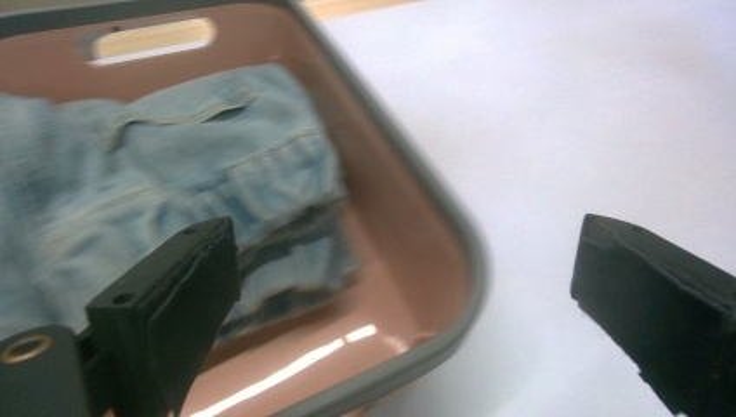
Input: The denim seen at (157, 191) — depth? [cm]
Output: 16.6 cm
Input: what is distance of pixel (420, 190) to the camera
[cm]
Output: 16.2 cm
Input: Could you check if pixel (570, 367) is closer to the camera than 10 cm?
Output: nope
Input: Which of the two, pixel (302, 59) or pixel (335, 285), is further from the camera?
Output: pixel (302, 59)
